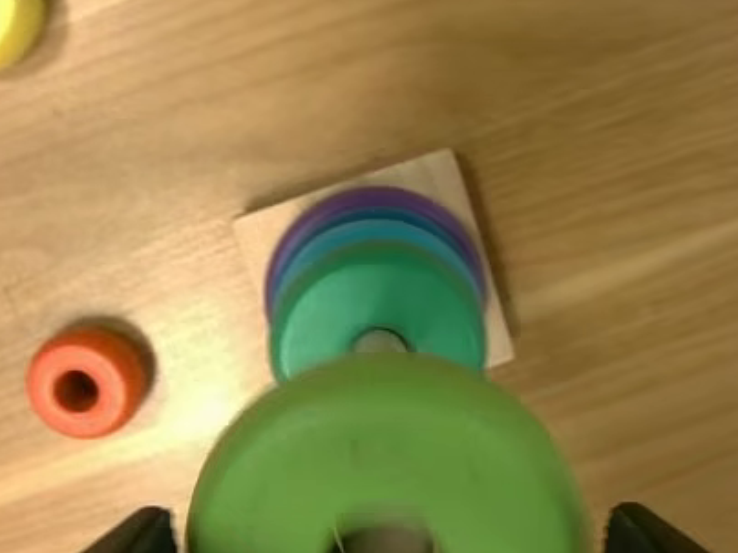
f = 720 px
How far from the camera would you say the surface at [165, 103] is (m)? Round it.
Roughly 0.27 metres from the viewpoint.

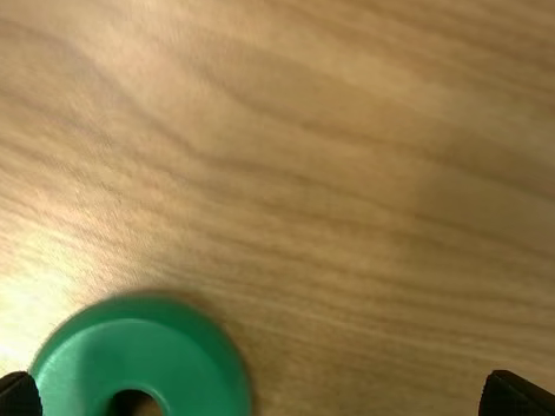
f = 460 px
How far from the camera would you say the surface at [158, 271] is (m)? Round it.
Roughly 0.13 metres from the viewpoint.

